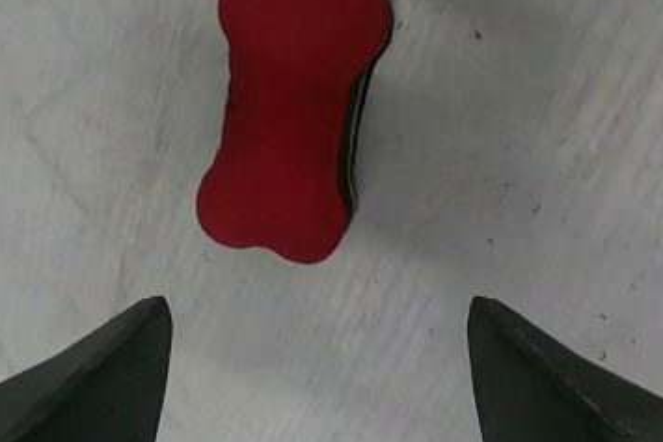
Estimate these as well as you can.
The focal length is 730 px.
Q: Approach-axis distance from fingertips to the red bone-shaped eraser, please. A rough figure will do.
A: Approx. 51 mm
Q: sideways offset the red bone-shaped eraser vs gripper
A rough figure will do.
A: Left by 6 mm
